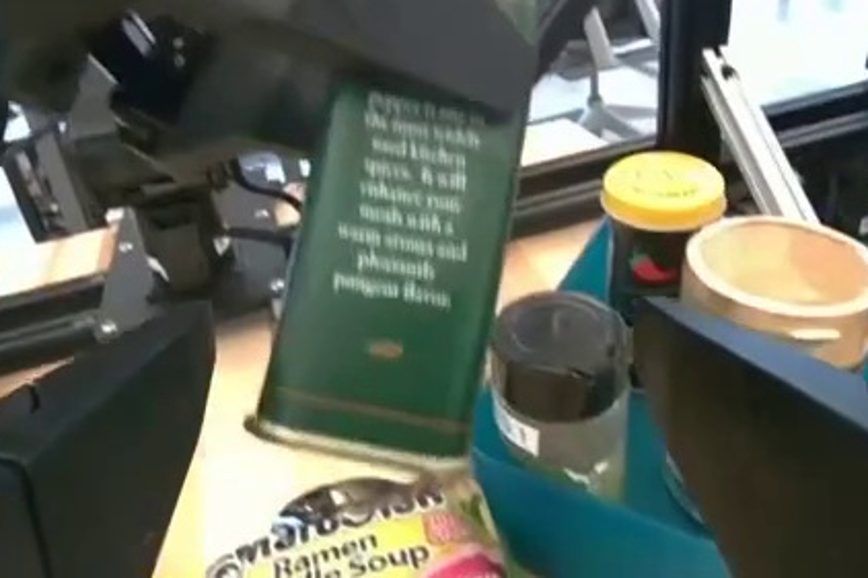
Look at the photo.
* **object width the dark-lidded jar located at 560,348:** 1.7 in
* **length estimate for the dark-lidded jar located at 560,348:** 2.4 in
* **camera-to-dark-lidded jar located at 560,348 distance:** 8.3 in
